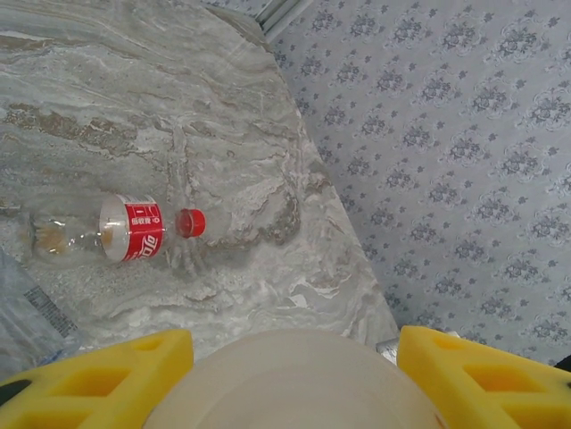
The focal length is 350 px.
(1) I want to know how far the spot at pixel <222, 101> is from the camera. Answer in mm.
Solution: 533
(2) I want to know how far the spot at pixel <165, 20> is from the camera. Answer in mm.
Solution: 503
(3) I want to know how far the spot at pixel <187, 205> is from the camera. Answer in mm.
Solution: 422
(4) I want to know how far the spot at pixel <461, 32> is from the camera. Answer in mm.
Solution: 563
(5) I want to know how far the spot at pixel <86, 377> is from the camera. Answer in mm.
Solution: 70
